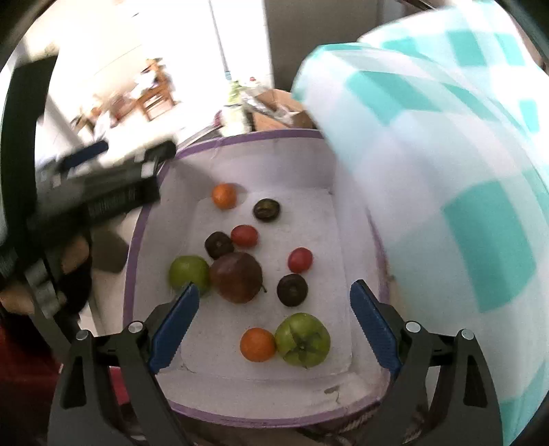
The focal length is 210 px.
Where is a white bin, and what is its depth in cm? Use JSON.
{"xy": [165, 192], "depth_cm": 27.7}
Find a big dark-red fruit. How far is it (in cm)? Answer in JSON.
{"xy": [236, 277], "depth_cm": 24.4}
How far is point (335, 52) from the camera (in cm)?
14.3
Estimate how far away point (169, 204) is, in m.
0.291
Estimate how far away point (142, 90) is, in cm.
122.5
